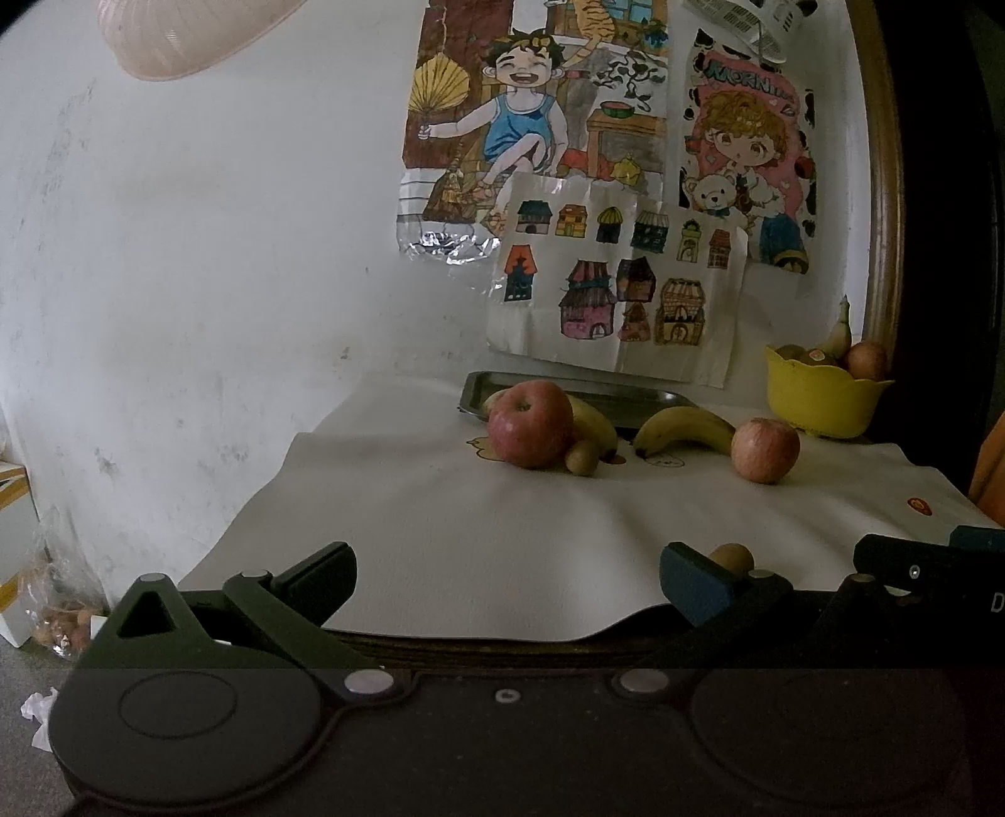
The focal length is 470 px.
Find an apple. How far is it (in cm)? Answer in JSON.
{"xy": [532, 418], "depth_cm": 35.4}
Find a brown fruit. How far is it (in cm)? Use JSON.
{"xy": [867, 359], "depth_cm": 48.0}
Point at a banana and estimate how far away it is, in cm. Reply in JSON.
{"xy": [678, 423], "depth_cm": 44.5}
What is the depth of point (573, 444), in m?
0.373
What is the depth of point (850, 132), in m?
0.551
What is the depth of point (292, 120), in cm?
53.7
